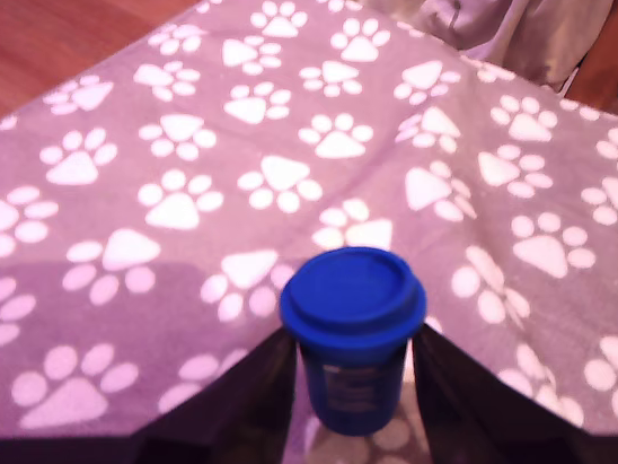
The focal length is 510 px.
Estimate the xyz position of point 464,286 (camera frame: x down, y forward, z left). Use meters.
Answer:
(0.019, 0.173, -0.053)

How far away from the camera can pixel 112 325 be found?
6.68 inches

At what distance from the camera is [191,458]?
0.066 metres

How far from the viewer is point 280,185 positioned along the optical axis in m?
0.214

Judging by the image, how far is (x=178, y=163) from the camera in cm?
22.0

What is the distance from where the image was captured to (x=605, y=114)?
248 mm

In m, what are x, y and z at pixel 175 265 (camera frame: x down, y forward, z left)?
(0.012, 0.186, 0.048)

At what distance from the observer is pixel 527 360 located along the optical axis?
0.156m

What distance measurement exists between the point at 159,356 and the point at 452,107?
17.1 cm

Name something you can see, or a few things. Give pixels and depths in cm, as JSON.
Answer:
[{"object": "capsule", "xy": [354, 322], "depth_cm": 10.7}]

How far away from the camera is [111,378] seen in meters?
0.158

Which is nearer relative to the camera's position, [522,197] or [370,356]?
[370,356]

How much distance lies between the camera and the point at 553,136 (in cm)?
23.9

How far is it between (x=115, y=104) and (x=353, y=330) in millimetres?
187

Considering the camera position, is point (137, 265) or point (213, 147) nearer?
point (137, 265)

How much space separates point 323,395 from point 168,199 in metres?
0.114

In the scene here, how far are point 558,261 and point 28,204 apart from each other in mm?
205

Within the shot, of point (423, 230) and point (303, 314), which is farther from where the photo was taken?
point (423, 230)
